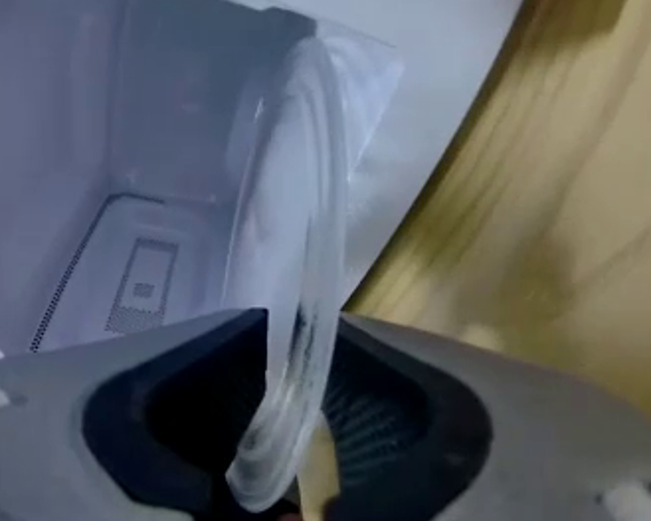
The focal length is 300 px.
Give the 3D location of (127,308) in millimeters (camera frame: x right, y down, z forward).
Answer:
(-203, 60, 286)

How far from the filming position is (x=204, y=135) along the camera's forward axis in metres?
0.315

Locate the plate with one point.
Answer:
(297, 230)

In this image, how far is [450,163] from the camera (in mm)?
116

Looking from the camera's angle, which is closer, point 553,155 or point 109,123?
point 553,155

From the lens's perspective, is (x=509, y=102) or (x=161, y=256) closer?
(x=509, y=102)

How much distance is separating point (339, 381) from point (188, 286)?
0.273 metres

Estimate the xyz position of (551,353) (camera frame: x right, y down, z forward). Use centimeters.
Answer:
(6.7, 3.2, 8.3)

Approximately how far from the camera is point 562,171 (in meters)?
0.077

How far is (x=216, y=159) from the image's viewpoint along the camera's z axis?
342mm

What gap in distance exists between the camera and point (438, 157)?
9.8 centimetres

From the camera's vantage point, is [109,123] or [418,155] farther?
[109,123]

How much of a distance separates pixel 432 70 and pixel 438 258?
0.075 metres

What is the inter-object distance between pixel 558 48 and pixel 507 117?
0.030 m

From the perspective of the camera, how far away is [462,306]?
0.113 metres

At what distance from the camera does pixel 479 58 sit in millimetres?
72

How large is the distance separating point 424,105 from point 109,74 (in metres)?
0.323

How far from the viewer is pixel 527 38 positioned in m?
0.076
